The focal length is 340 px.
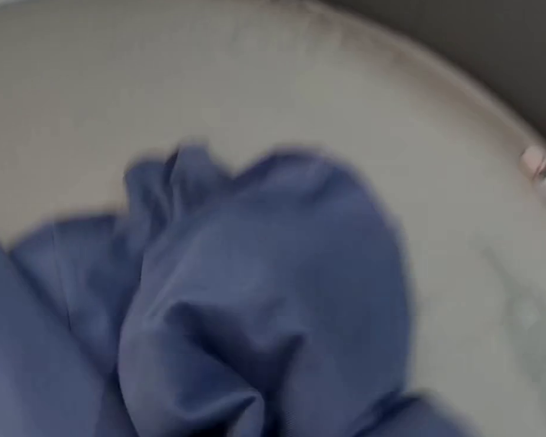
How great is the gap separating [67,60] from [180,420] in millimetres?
438

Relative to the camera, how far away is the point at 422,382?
6.17 inches

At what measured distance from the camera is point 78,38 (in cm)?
41.0

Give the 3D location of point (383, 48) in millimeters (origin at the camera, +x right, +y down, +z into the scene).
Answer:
(222, -346, 608)

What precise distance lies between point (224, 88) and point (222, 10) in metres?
0.390

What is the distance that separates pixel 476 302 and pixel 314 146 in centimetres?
17.5

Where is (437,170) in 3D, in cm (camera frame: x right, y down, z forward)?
(16.2, -5.2, 31.1)

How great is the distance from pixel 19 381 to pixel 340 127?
316mm

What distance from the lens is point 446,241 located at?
240 mm

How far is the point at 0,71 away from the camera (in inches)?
12.59

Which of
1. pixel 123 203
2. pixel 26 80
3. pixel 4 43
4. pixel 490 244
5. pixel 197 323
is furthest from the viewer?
pixel 4 43

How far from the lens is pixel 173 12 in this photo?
0.551m

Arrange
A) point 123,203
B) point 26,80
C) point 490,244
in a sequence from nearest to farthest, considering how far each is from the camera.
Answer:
point 123,203
point 490,244
point 26,80

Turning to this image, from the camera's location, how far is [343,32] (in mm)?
632

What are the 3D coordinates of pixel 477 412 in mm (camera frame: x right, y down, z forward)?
(122, 104, 149)

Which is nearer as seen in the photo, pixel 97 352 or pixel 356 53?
pixel 97 352

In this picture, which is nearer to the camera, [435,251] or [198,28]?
[435,251]

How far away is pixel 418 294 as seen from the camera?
0.198 m

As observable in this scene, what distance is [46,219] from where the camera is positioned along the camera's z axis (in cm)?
17.7

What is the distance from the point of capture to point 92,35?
1.389ft

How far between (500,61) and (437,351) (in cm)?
62.4

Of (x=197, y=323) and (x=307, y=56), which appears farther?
(x=307, y=56)

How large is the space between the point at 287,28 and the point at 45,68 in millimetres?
411
